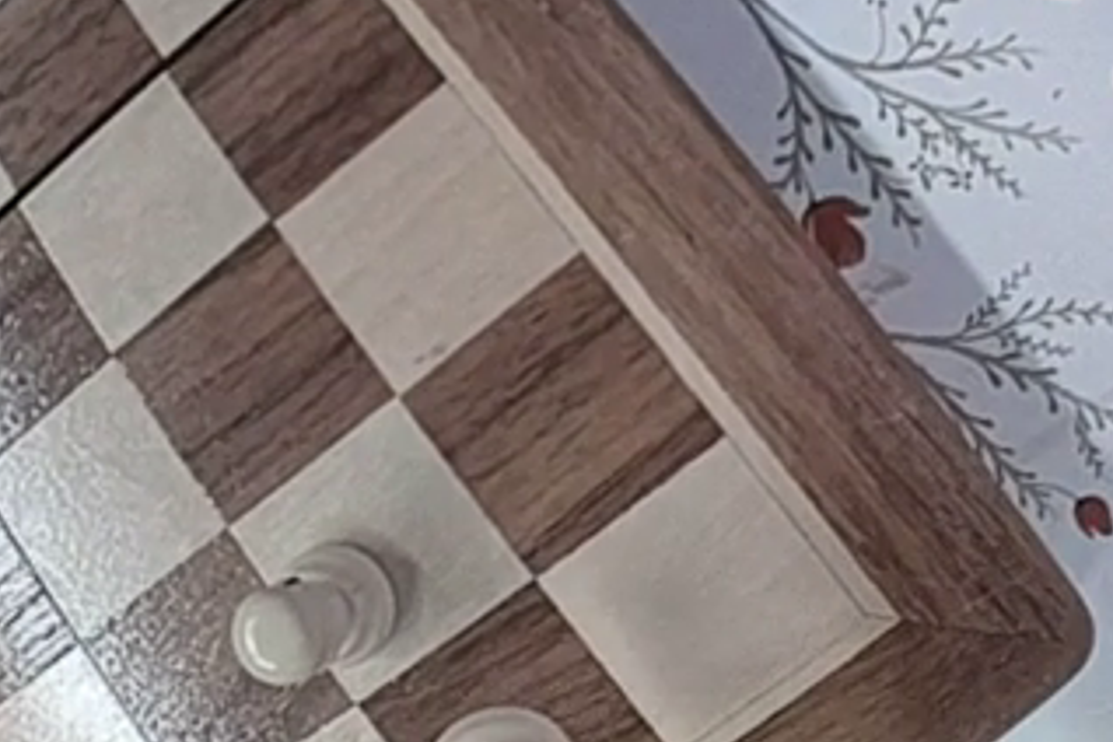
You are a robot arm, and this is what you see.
### I'm about to grab the pale pawn @ (330, 614). How wide is it, in cm?
1.2 centimetres

